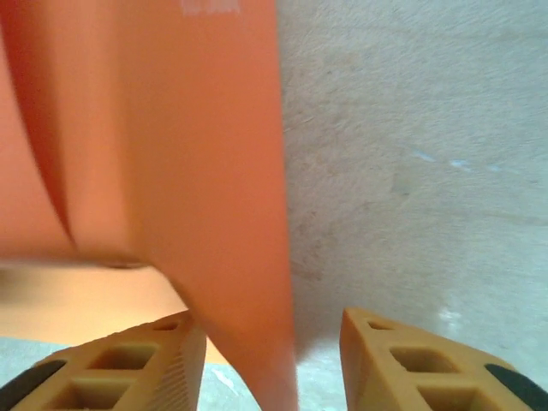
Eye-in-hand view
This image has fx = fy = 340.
tip-to-orange paper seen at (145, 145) offset: left by 4 cm, up by 4 cm, forward by 2 cm
